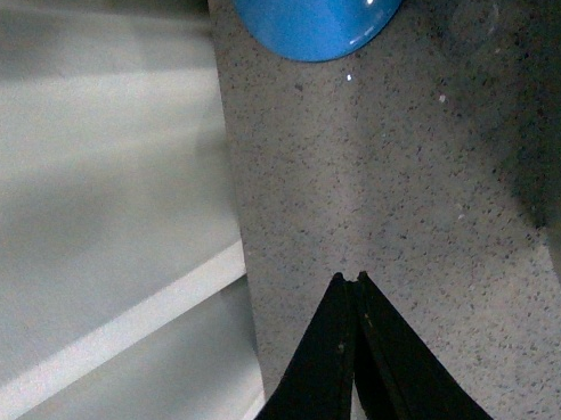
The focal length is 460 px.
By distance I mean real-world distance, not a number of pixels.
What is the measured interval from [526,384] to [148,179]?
0.292m

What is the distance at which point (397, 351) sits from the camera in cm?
7.5

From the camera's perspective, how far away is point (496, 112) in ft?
0.812

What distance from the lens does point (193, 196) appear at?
0.371m

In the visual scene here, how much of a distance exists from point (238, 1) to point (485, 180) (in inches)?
7.93

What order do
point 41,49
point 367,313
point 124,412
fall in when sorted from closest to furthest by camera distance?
point 367,313, point 41,49, point 124,412

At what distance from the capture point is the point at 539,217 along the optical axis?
25.0 cm

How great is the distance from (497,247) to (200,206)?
0.224m

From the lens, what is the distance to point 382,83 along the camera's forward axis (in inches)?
11.13

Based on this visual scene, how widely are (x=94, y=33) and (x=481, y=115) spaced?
0.241 meters

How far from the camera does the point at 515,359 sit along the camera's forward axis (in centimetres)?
28.2

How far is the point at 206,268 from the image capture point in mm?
360

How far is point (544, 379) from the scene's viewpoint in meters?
0.274

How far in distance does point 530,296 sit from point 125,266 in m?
0.257

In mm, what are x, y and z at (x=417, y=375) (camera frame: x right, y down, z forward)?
(21, 26, 70)

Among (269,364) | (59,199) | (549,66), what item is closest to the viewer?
(549,66)

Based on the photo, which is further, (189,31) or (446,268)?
(189,31)

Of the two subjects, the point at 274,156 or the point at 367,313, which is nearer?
the point at 367,313

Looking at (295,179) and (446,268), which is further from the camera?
(295,179)

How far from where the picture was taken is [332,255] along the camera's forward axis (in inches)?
13.56

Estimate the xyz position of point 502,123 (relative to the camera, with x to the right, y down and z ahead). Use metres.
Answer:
(0.125, -0.049, 0.248)

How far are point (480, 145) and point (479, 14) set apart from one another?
72 millimetres

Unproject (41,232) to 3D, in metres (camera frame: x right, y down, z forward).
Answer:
(-0.144, 0.014, 0.281)
